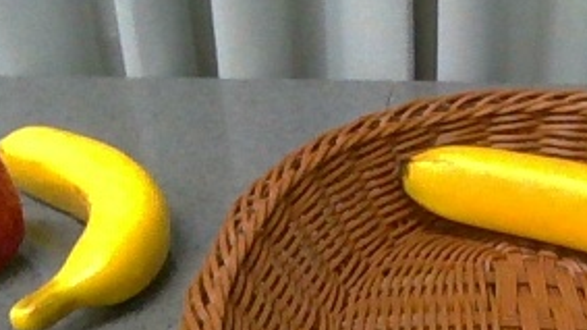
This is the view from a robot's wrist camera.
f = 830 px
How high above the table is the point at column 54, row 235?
around 0.0 centimetres
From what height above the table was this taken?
around 22.3 centimetres
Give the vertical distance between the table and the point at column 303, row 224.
around 4.6 centimetres
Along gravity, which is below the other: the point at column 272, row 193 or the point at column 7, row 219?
the point at column 7, row 219
